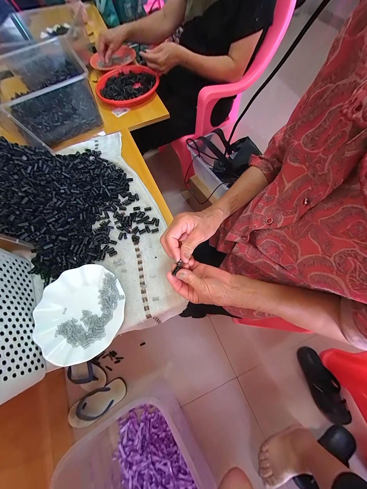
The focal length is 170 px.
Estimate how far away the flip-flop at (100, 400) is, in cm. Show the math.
Edges: (69, 424), (125, 382)
Physical size ≈ 29.0 cm
Size in pixels = √((125 − 69)² + (424 − 382)²) = 70 px
Depth = focal length × physical size ÷ size in pixels = 170 × 29.0 ÷ 70 = 70.4 cm
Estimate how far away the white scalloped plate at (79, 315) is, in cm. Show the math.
Edges: (80, 266), (79, 364)
Physical size ≈ 20.6 cm
Size in pixels = √((80 − 79)² + (364 − 266)²) = 98 px
Depth = focal length × physical size ÷ size in pixels = 170 × 20.6 ÷ 98 = 35.7 cm
